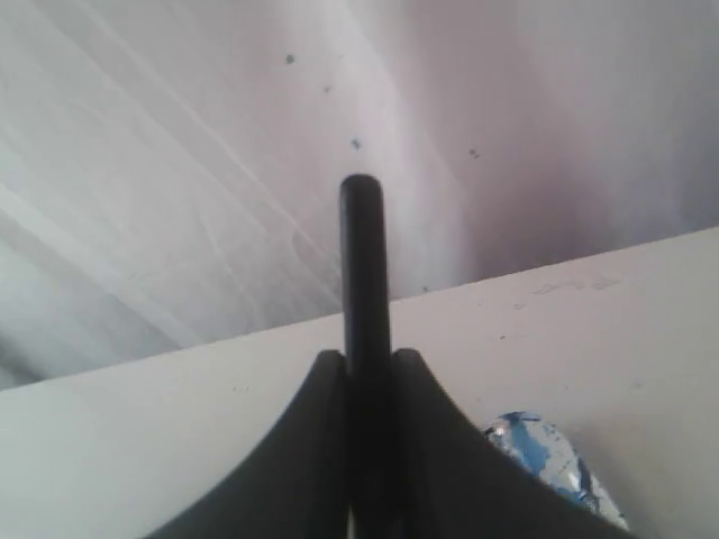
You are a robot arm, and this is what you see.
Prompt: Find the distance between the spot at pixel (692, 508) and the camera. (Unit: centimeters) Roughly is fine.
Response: That's 33 centimeters.

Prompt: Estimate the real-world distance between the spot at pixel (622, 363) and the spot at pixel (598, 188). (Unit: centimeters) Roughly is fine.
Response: About 20 centimeters, straight-line.

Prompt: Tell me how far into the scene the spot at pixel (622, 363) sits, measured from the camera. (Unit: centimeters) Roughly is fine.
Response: Approximately 41 centimeters.

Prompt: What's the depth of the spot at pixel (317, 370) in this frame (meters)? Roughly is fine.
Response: 0.11 meters from the camera.

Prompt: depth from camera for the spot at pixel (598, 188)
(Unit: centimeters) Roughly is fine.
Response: It's about 55 centimeters away.

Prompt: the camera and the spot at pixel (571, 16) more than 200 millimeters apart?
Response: Yep.

